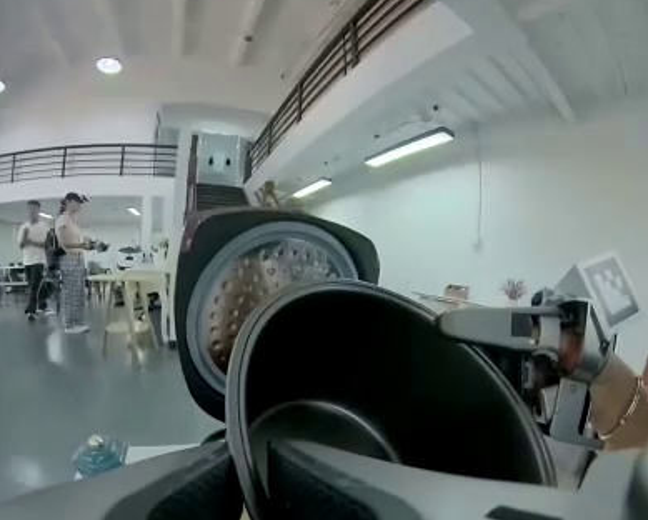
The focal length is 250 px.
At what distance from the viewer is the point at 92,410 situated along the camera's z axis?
0.907 metres

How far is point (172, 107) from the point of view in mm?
4670

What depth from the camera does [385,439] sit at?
0.171m

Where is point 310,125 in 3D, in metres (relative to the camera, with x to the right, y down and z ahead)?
(-0.101, -1.638, 3.059)

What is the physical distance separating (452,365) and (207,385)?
24.6cm

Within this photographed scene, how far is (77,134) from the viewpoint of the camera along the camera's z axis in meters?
3.587

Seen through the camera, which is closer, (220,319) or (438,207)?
(220,319)

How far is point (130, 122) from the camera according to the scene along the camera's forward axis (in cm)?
423.8

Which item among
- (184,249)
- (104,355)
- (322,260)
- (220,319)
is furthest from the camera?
(104,355)

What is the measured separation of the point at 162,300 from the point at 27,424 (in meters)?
1.542

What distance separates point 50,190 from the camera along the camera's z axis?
11.021 ft

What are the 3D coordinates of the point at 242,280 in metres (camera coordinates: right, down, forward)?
(-0.084, 0.020, 0.254)

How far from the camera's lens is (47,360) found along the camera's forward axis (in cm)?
118.8

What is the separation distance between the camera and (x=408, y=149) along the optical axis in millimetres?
2739

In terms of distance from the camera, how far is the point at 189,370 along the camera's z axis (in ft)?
0.720

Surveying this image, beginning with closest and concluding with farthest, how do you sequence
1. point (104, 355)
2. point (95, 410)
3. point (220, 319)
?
point (220, 319), point (95, 410), point (104, 355)

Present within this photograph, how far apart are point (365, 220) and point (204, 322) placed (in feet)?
13.091

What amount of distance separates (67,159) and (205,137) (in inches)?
121.34

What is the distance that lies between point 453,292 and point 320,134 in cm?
214.4

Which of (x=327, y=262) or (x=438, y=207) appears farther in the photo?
(x=438, y=207)

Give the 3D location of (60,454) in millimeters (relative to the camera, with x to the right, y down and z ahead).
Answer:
(-1241, 905, 540)

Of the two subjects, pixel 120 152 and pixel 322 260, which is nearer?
pixel 322 260

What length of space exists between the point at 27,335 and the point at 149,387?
200.1cm
